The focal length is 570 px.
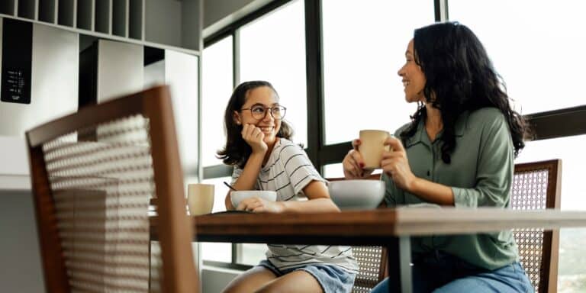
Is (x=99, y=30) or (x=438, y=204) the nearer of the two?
(x=438, y=204)

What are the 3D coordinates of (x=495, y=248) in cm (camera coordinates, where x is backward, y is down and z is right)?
(-130, 23, 46)

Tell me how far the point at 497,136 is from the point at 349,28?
1.79m

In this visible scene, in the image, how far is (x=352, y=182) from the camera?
1048mm

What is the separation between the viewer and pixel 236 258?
12.0 ft

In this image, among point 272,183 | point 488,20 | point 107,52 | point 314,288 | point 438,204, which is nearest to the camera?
point 438,204

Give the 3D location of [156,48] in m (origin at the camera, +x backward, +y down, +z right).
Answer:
(-3.45, -0.59, -0.83)

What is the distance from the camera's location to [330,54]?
3082 millimetres

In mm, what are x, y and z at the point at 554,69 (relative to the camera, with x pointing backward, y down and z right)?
(-2002, -272, 919)

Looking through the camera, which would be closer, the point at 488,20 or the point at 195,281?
the point at 195,281

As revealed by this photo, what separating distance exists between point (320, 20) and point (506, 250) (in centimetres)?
207

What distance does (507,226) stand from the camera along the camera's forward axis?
2.69 ft

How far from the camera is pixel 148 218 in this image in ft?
2.31

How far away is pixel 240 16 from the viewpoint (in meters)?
3.73

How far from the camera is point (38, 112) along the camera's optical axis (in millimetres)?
2967

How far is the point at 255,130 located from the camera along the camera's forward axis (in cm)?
183

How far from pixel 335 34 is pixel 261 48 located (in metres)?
0.73

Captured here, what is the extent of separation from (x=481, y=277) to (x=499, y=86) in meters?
0.50

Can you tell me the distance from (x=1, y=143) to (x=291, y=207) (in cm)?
153

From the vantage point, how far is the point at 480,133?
136 cm

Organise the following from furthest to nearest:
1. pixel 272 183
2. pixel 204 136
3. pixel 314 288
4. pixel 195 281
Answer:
pixel 204 136 → pixel 272 183 → pixel 314 288 → pixel 195 281

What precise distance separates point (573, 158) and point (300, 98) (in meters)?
1.67
